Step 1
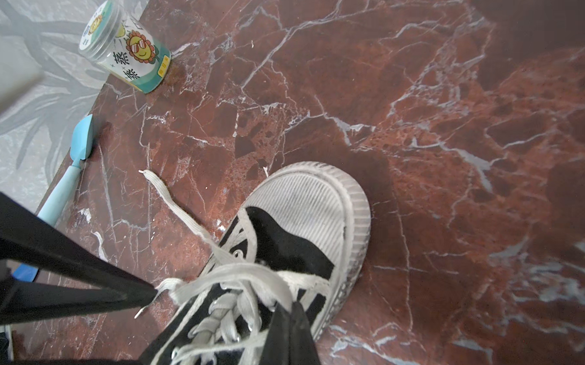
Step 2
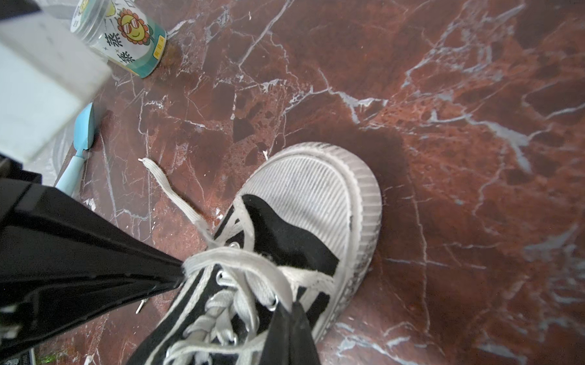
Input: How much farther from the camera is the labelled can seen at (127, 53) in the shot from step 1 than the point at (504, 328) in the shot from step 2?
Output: 20.3cm.
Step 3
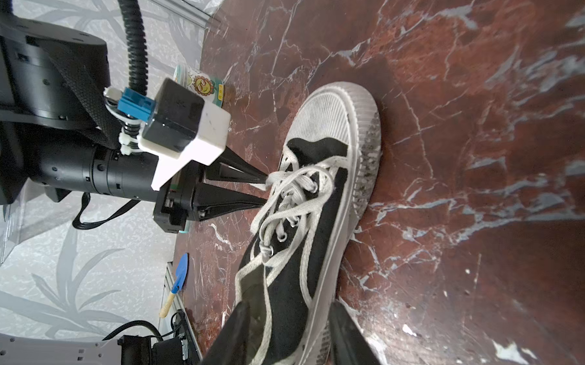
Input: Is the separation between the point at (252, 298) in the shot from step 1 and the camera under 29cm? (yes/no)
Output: Yes.
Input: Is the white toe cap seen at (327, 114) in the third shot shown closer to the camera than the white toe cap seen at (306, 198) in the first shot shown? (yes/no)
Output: No.
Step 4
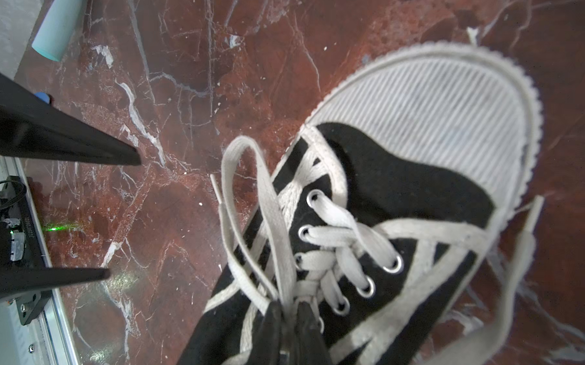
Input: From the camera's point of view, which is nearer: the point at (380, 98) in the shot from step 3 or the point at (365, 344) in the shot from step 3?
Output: The point at (365, 344) in the shot from step 3.
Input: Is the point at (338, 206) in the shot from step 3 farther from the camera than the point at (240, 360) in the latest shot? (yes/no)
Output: Yes.
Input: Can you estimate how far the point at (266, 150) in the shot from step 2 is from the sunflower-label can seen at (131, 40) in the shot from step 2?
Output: 27.4cm.
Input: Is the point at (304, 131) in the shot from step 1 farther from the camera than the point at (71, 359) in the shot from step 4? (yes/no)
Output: No.
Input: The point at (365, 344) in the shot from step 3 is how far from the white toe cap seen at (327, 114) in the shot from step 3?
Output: 14.3cm.
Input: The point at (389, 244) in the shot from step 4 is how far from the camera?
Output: 8.3cm.
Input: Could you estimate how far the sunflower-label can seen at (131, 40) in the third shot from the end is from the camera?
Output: 29.6cm.
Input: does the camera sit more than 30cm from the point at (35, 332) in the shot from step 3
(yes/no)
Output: Yes.
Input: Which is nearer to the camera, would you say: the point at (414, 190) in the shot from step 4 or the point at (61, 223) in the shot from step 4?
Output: The point at (414, 190) in the shot from step 4.
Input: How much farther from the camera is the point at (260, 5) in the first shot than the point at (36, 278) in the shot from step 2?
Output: 20.2cm.
